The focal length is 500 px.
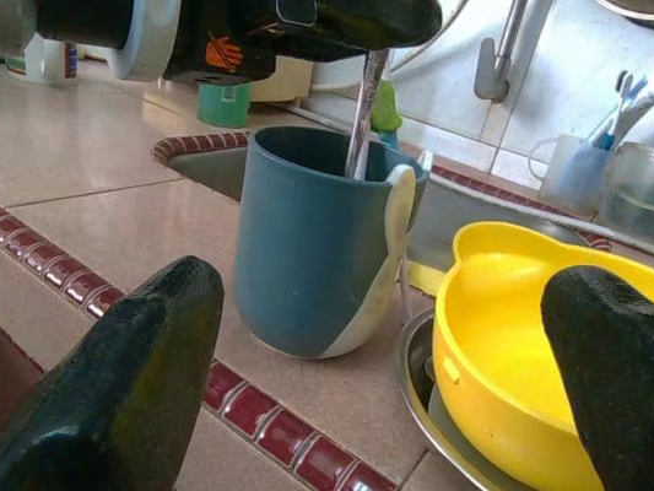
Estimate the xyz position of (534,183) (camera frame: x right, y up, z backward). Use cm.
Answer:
(27.7, 8.3, -64.6)

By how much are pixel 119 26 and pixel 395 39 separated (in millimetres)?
92

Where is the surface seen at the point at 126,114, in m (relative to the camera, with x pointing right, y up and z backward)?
(-0.226, 0.148, -0.567)

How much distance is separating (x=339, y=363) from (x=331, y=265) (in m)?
0.06

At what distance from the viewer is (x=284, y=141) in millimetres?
239

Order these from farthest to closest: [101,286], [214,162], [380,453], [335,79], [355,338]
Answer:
[335,79], [214,162], [101,286], [355,338], [380,453]

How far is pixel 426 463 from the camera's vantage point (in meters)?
0.19

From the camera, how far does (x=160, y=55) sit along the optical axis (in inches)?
5.87

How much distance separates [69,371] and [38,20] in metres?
0.11

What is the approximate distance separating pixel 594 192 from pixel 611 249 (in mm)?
100

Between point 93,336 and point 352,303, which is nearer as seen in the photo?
point 93,336

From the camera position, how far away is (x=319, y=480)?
0.598ft

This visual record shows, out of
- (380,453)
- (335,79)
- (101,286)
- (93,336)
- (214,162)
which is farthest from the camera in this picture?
(335,79)

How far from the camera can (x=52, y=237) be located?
0.29 metres

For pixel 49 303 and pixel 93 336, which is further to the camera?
pixel 49 303

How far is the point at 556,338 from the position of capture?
0.311ft

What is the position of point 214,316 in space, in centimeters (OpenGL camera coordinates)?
(-2.2, -1.4, -9.8)

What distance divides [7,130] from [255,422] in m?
0.40

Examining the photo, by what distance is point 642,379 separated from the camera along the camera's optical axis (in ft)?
0.22

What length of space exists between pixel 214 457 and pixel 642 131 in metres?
0.59

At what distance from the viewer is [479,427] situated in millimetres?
157

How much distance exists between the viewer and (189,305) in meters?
0.08
